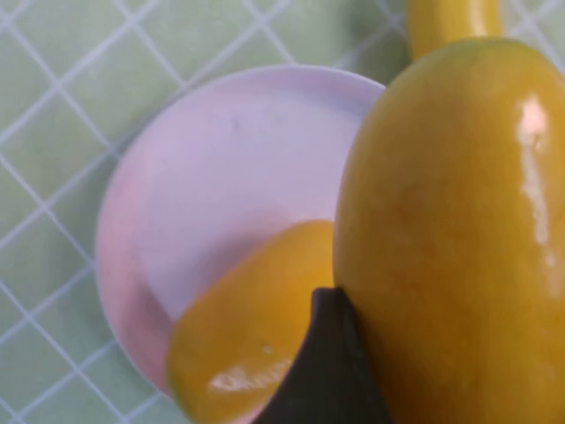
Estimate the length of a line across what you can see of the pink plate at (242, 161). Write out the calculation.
Actual size ~ 16.6 cm
Opposite edges: (105, 312), (338, 70)
Size in the image = sqrt((338 - 105)**2 + (312 - 70)**2) = 336 px
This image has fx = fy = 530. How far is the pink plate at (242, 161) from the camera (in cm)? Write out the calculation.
Depth = focal length * actual size / size in the image = 530 * 16.6 / 336 = 26.2 cm
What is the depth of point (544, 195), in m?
0.079
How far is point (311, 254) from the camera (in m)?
0.227
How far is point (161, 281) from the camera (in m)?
0.288
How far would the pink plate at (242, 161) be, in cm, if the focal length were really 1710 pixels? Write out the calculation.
Depth = focal length * actual size / size in the image = 1710 * 16.6 / 336 = 84.5 cm
